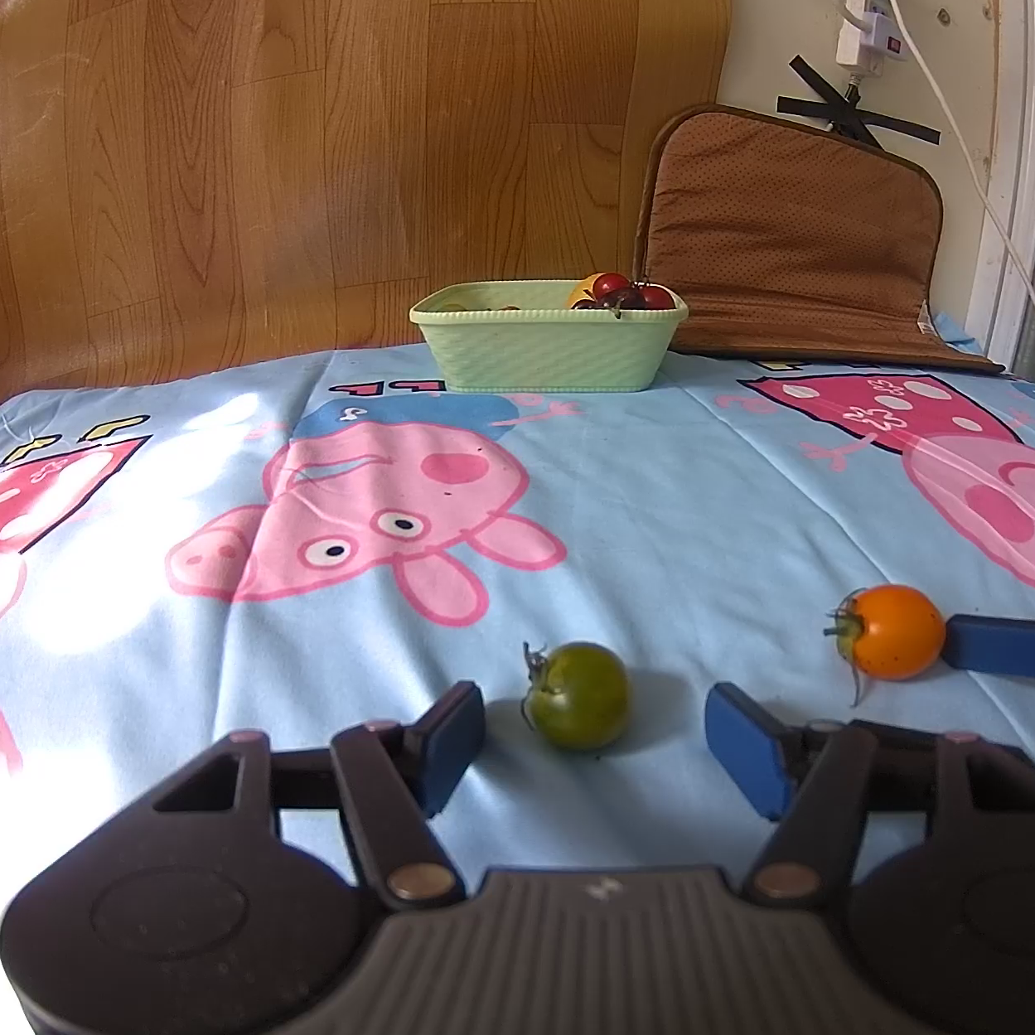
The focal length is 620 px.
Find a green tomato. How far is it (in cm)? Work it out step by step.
Position in the image: (577, 699)
Endpoints: (576, 642), (576, 749)
Size in the image = 749 - 642 = 107 px
Real size ≈ 2.7 cm
Distance from the camera = focal length · real size / size in the image = 620 · 2.7 / 107 = 15.6 cm
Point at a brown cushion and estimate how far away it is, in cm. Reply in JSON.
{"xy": [797, 239], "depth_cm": 55.3}
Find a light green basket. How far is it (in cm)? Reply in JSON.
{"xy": [539, 348], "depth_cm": 34.8}
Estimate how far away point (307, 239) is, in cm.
44.7
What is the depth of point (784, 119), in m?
0.49
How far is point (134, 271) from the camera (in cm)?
40.2
